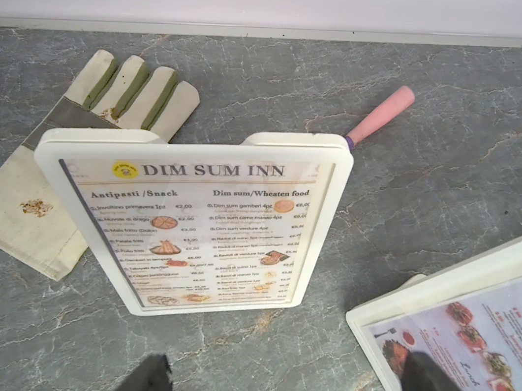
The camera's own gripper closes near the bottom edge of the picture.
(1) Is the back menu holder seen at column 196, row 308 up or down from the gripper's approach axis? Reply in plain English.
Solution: Shift down.
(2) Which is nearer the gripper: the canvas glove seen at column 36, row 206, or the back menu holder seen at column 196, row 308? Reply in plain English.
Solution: The back menu holder — that one's closer.
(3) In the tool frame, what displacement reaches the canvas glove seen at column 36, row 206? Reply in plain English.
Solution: You'd move 10.2 inches to the left, 3.5 inches down and 9.6 inches forward.
